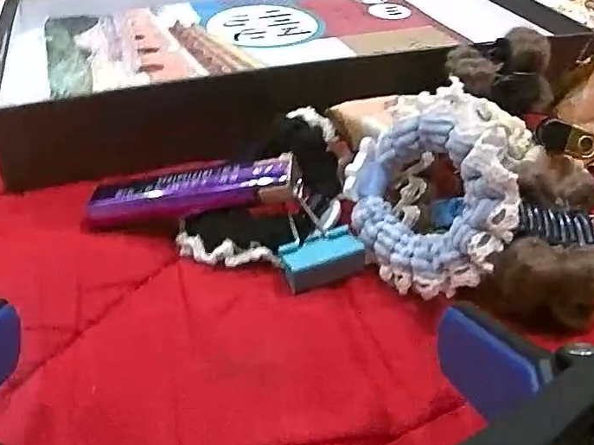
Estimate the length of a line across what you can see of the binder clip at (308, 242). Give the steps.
Physical size ≈ 2.6 cm
Edges: (278, 254), (347, 229)
Size in pixels = √((347 - 278)² + (254 - 229)²) = 73 px
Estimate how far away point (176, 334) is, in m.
0.197
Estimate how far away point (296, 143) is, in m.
0.246
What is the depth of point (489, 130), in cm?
18.7
